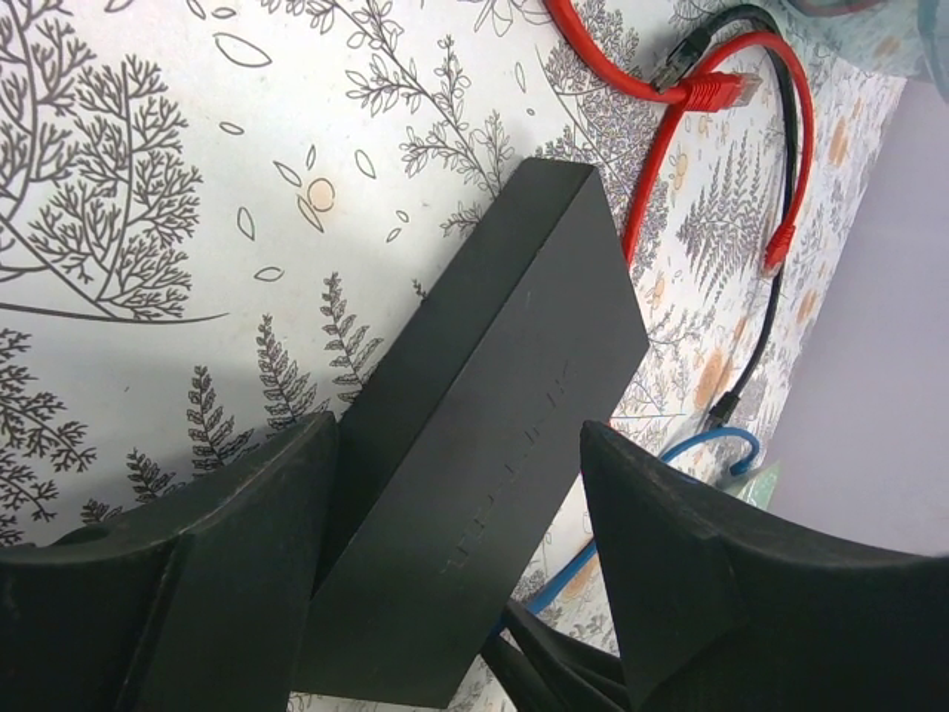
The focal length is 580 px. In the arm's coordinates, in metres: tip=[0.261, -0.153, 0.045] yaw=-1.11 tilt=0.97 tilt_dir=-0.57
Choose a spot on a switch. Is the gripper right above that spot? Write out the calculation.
Switch: at (490, 430)
Spot straight below the gripper: (447, 427)
Error right in the image ≈ 0.017 m
Error up in the image ≈ -0.010 m
Image right, in the arm's axes = (cos(yaw), sin(yaw)) = (cos(-1.11), sin(-1.11)) = (0.445, -0.896)
Image up, in the arm's axes = (-sin(yaw), cos(yaw)) = (0.896, 0.445)
Move = error right × image right + error up × image up = 0.017 × (0.445, -0.896) + (-0.010) × (0.896, 0.445) = (-0.001, -0.020) m
Target = tip + move = (0.261, -0.153) + (-0.001, -0.020) = (0.260, -0.173) m
Distance to move = √((-0.001)² + (-0.020)²) = 0.02002 m
Lined up (within 0.02 m)? 0.02002 ≥ 0.02, so no
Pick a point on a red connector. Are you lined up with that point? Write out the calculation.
Red connector: at (719, 92)
Spot straight below the gripper: (447, 427)
Error right in the image ≈ 0.160 m
Error up in the image ≈ 0.079 m
Image right, in the arm's axes = (cos(yaw), sin(yaw)) = (cos(-1.11), sin(-1.11)) = (0.445, -0.896)
Image up, in the arm's axes = (-sin(yaw), cos(yaw)) = (0.896, 0.445)
Move = error right × image right + error up × image up = 0.160 × (0.445, -0.896) + 0.079 × (0.896, 0.445) = (0.142, -0.108) m
Target = tip + move = (0.261, -0.153) + (0.142, -0.108) = (0.403, -0.261) m
Distance to move = √(0.142² + (-0.108)²) = 0.178 m
Lined up (within 0.02 m)? 0.178 ≥ 0.02, so no
